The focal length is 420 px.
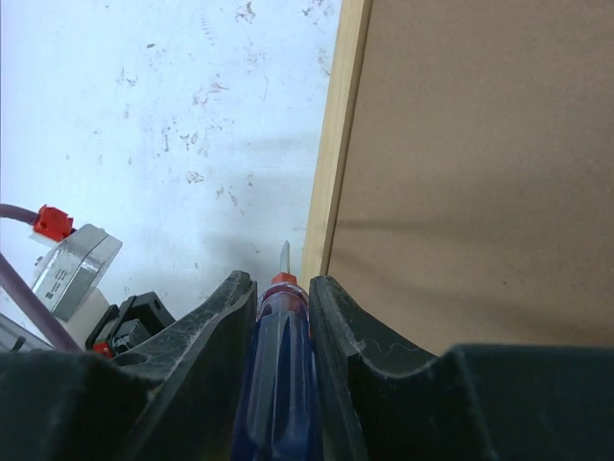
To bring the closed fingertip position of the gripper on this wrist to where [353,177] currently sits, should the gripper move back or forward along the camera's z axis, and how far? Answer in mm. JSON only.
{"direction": "forward", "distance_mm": 104}

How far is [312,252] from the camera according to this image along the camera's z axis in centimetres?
27.1

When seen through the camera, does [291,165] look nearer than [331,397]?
No

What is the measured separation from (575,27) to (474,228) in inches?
3.89

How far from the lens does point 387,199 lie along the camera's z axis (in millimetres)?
240

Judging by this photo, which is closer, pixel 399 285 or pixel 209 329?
pixel 209 329

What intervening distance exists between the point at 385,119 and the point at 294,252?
10.6 centimetres

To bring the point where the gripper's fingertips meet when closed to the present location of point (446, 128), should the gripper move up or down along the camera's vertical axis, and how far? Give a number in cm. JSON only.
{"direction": "up", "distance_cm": 7.1}

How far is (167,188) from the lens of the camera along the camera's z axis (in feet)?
1.214

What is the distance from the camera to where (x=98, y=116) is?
43.9 cm

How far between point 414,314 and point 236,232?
151 mm

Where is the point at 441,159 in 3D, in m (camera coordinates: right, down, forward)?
(0.071, -0.037, 0.221)

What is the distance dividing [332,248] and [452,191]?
8.0cm

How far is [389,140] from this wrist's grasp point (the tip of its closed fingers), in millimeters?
126

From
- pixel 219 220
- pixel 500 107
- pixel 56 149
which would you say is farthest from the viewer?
pixel 56 149

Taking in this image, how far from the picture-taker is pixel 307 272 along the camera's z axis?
0.273 metres

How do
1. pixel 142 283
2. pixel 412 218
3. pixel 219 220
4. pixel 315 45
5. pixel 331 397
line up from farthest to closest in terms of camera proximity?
1. pixel 142 283
2. pixel 219 220
3. pixel 315 45
4. pixel 412 218
5. pixel 331 397

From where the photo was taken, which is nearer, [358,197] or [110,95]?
[358,197]

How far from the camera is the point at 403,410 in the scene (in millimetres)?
47

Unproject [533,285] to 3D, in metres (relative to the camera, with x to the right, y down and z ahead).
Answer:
(0.106, 0.026, 0.197)

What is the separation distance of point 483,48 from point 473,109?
1.19 inches

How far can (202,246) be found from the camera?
34.4 cm

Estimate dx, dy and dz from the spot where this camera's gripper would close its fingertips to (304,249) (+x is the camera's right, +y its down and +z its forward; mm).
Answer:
(7, -6, 128)

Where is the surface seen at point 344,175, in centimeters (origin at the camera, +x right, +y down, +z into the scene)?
(2.3, -3.4, 25.6)

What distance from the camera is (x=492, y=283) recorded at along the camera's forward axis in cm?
20.8

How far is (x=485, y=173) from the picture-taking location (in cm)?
20.9

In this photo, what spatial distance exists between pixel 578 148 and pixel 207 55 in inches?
10.57
